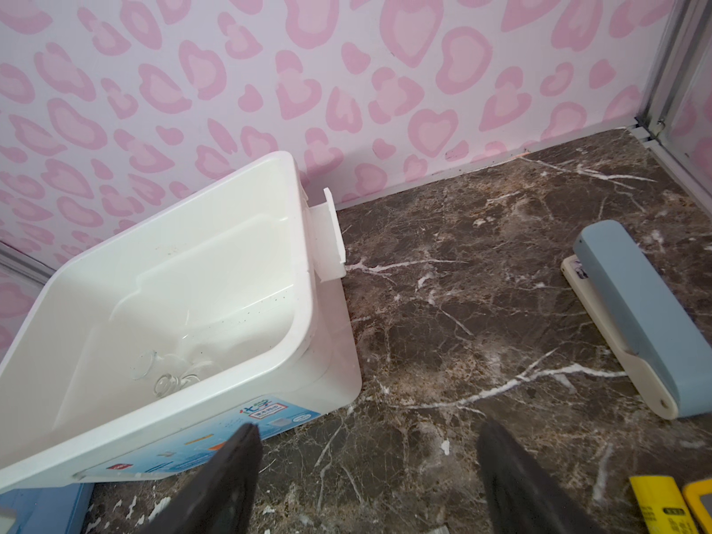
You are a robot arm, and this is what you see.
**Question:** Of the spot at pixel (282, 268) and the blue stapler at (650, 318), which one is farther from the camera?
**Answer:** The spot at pixel (282, 268).

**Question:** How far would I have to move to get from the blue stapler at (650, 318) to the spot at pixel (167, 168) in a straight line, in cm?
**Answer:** 64.1 cm.

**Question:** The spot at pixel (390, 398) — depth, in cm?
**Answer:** 31.4 cm.

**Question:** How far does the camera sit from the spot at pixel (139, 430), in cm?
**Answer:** 19.6 cm.

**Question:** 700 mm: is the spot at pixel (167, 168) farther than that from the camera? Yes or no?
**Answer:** No.

